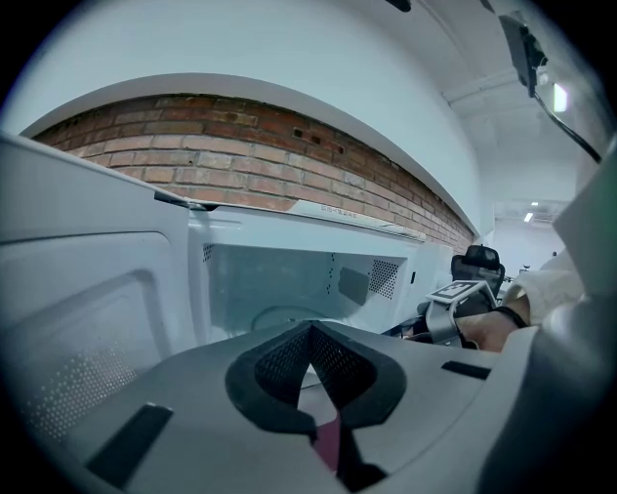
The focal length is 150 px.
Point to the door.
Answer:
[84, 318]

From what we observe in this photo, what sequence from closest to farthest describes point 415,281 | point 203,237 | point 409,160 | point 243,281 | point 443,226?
1. point 203,237
2. point 415,281
3. point 243,281
4. point 409,160
5. point 443,226

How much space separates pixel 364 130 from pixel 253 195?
49.1 centimetres

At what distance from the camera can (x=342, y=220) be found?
0.563ft

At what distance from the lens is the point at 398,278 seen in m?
0.233

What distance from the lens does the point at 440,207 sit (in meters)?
0.988

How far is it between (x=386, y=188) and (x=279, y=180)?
545mm

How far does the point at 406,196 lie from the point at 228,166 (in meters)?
0.915

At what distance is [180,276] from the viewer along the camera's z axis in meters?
0.084

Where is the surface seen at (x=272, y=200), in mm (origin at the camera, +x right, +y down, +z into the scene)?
(-121, -158, 483)

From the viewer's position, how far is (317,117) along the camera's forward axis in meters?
0.444

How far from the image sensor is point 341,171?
0.572 metres

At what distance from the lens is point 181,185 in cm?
36.1

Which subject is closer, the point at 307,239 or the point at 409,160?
the point at 307,239

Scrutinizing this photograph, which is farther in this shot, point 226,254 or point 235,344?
point 226,254

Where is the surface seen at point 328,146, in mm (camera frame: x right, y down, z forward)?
(81, -411, 536)

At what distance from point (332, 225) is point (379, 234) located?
76 millimetres

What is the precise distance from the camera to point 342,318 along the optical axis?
34.7 cm
